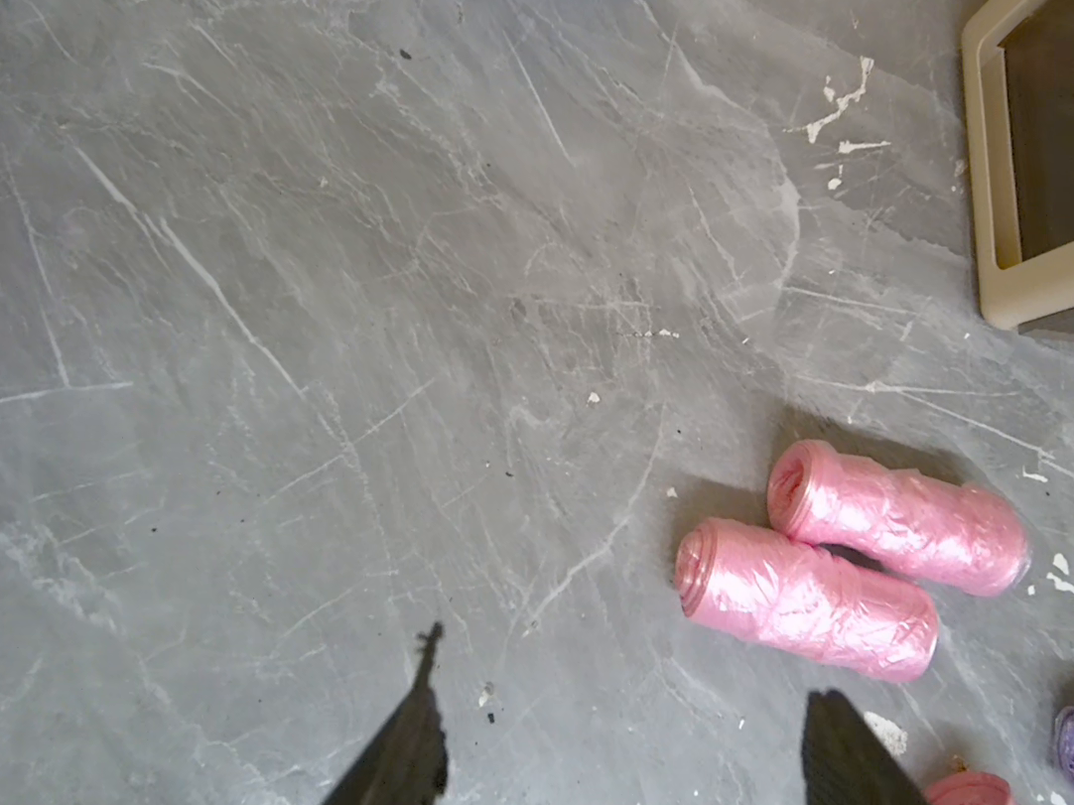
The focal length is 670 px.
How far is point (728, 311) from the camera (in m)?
0.302
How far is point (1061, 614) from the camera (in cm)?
30.8
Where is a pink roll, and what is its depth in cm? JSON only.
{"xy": [764, 590], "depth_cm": 24.8}
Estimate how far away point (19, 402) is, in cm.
23.8
